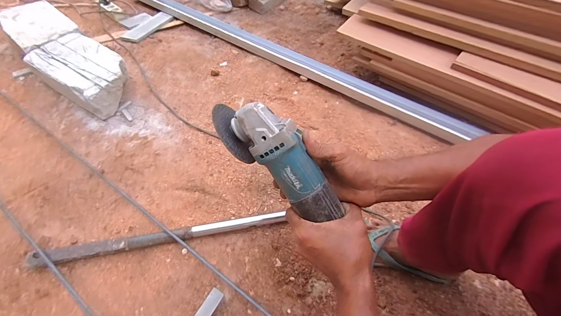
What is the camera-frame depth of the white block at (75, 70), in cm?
90.7
